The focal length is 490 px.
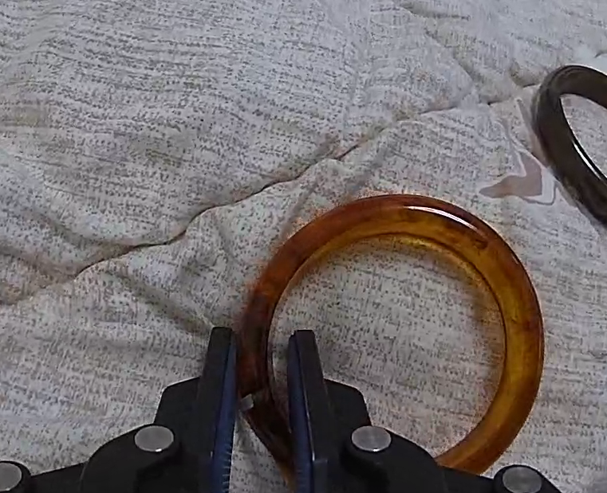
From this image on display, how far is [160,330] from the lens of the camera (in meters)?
0.100

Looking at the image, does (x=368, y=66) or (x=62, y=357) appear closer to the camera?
(x=62, y=357)

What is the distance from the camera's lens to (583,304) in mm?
124

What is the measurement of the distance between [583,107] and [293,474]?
0.164 m

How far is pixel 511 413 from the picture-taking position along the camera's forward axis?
0.104 meters

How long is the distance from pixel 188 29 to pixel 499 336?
0.121 metres

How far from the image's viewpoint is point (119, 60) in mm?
122

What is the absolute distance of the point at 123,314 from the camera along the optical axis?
9.9 centimetres

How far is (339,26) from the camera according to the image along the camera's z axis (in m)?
0.147

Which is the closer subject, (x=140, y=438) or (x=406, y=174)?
(x=140, y=438)

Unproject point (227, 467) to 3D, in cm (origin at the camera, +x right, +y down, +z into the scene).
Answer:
(-1.2, 3.8, 7.8)

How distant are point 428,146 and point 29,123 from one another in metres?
0.108

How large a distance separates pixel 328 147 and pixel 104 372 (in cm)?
7.6

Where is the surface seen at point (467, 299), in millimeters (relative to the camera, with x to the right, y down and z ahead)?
(41, 13, 117)

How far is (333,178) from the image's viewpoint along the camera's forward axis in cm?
12.1

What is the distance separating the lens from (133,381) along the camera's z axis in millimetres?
95

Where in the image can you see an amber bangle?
[481,265]

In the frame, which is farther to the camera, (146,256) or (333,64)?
(333,64)
